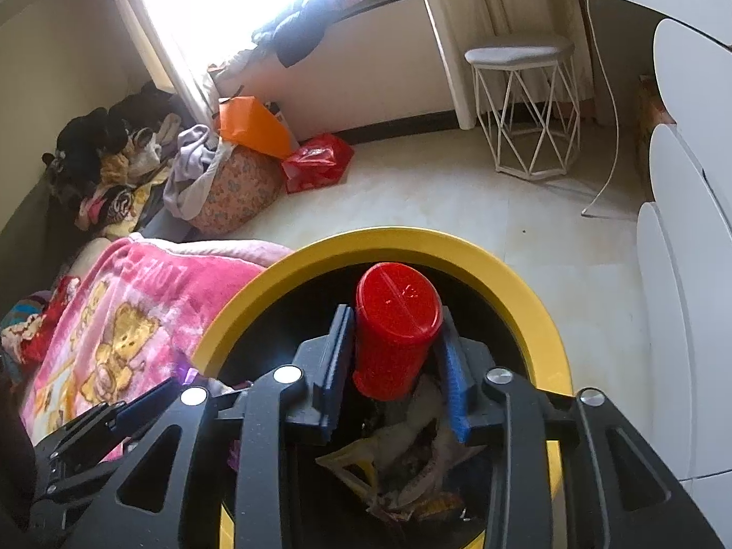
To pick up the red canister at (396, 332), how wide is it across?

2.8 cm

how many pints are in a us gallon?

there are 8 us pints in a us gallon.

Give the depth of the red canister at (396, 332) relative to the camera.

9.7 cm

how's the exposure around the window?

very bright and blown out

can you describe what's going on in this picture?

a black gripper is holding a red cylindrical object over a bin with a yellow rim and some rubbish inside. around it is a room with a pink blanket with a teddy bear design, a messy pile of clothes and bags, and a stool with a wire frame. there's a bright window at the top and white drawers on the right.

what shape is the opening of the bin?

it's round, with a thick rim going around it.

